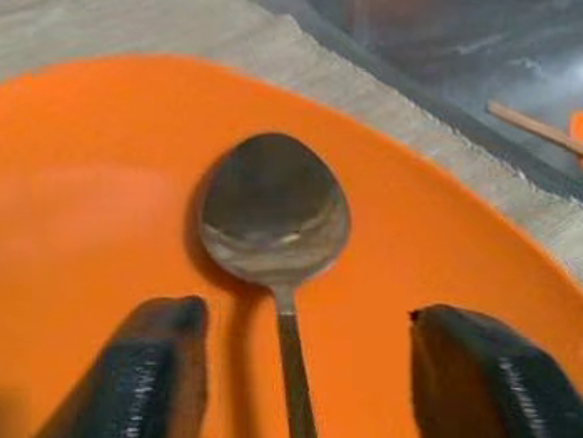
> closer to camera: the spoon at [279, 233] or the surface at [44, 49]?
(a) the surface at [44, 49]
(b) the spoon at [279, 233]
(b) the spoon at [279, 233]
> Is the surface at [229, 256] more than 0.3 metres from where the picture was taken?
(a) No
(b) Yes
(a) No
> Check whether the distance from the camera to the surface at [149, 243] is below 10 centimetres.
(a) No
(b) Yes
(a) No
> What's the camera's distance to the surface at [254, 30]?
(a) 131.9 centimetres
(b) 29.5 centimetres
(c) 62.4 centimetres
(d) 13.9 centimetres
(b) 29.5 centimetres
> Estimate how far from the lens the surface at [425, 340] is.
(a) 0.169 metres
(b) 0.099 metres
(b) 0.099 metres
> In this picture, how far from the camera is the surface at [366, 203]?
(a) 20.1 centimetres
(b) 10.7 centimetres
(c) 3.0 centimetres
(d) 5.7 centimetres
(a) 20.1 centimetres
